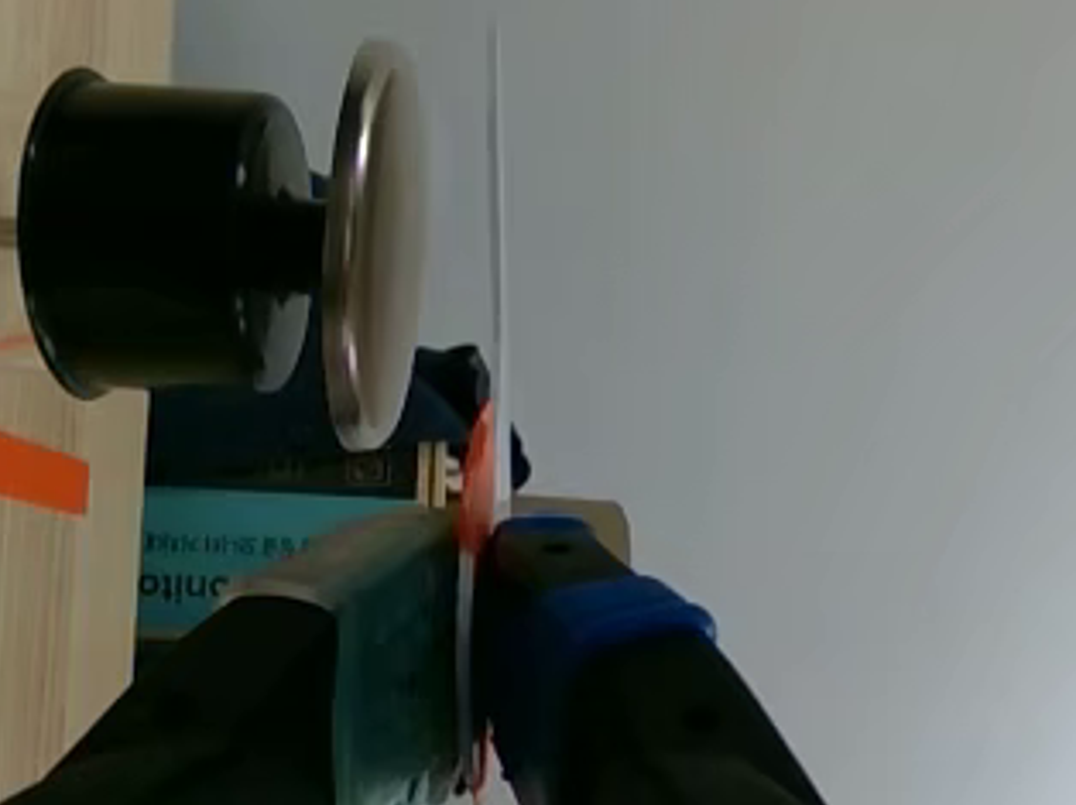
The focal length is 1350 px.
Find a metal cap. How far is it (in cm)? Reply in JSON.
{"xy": [371, 227], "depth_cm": 14.8}
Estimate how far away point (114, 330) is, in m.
0.152
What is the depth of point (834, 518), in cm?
119.8
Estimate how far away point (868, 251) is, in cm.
104.1
